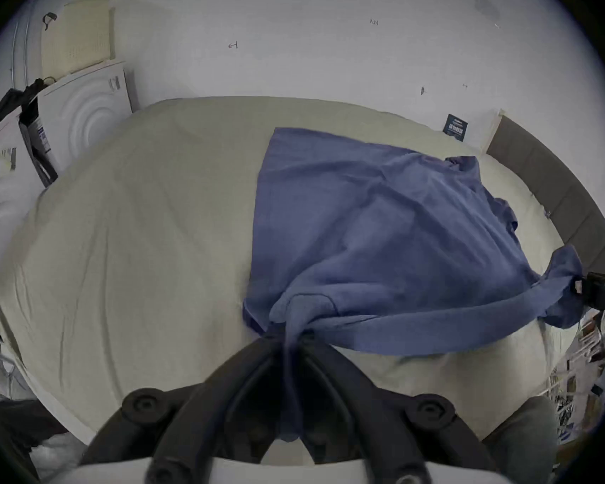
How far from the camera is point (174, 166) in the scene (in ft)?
0.983

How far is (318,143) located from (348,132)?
0.165 meters

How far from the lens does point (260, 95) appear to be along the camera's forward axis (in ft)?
2.679

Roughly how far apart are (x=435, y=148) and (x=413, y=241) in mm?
561

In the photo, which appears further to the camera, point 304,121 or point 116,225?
point 304,121

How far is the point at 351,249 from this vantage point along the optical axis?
21.1cm

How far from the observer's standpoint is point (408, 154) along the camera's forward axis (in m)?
0.390

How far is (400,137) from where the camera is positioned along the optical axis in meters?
0.539

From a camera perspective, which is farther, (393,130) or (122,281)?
(393,130)

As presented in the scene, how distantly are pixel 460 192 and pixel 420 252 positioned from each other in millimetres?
236

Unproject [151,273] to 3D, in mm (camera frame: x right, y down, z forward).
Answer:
(-167, 35, 180)

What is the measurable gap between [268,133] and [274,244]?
318 mm

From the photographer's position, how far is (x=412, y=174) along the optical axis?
0.332m

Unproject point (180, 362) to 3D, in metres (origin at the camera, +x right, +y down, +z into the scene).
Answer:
(-0.107, 0.107, 0.135)

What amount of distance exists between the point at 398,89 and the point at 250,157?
972 millimetres

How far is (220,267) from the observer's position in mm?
198

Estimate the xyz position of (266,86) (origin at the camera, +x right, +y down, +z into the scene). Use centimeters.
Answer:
(-16.5, -76.2, 78.4)

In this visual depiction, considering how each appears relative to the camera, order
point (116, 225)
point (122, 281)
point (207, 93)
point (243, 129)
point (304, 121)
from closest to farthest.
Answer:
point (122, 281), point (116, 225), point (243, 129), point (304, 121), point (207, 93)

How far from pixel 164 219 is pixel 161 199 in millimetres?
48

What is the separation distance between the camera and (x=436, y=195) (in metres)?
0.298

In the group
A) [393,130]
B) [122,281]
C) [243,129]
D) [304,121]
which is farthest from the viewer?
[393,130]

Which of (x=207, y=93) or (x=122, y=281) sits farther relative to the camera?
(x=207, y=93)

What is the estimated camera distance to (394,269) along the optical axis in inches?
7.99
